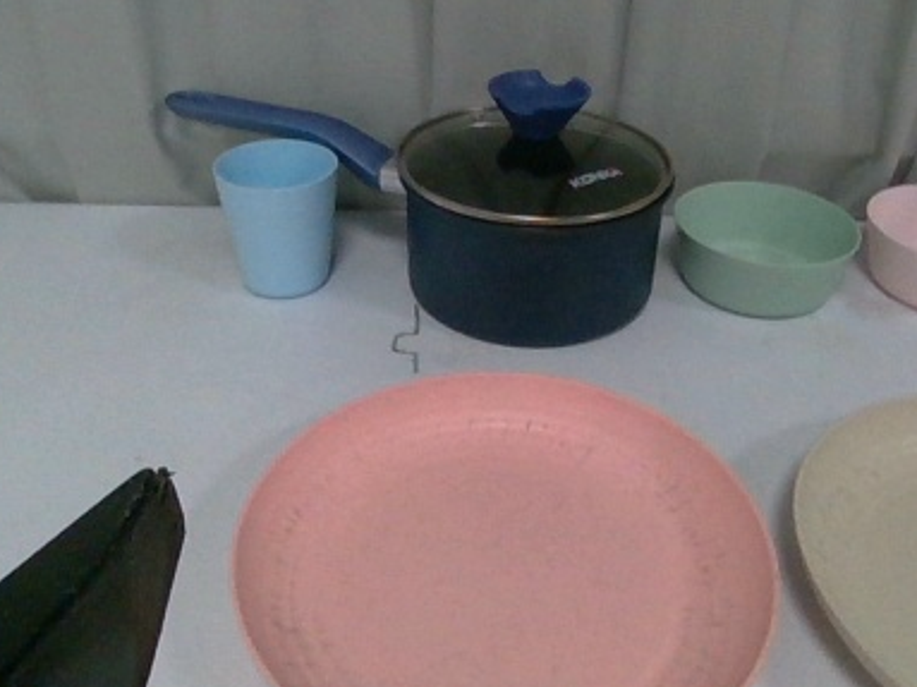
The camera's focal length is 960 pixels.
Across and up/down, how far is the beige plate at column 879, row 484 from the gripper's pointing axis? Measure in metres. 0.196 to the right; 0.250 down
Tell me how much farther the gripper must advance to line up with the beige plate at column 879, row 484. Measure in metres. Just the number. 0.273
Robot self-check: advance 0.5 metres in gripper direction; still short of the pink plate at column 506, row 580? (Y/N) N
